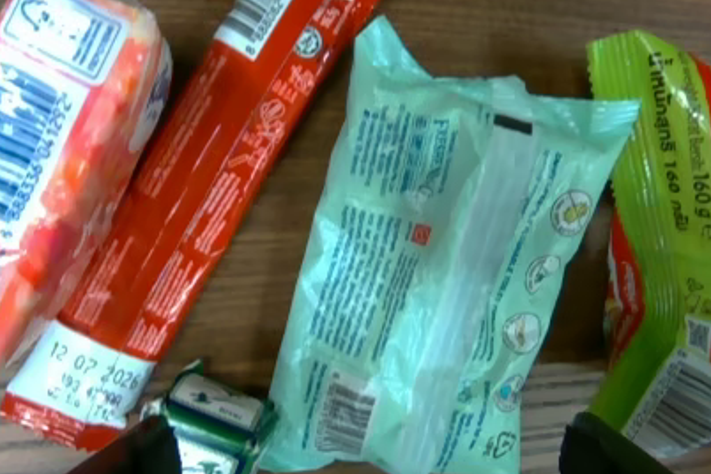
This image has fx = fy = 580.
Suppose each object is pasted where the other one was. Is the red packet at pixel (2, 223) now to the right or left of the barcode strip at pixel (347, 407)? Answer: right
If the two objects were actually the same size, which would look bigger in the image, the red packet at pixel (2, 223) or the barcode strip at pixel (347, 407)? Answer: the red packet
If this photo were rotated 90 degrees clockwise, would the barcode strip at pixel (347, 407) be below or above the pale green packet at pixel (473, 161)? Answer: above
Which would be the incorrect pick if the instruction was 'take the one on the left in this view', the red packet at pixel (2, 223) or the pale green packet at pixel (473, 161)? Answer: the pale green packet
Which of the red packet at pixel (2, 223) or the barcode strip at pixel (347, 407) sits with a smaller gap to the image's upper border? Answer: the red packet
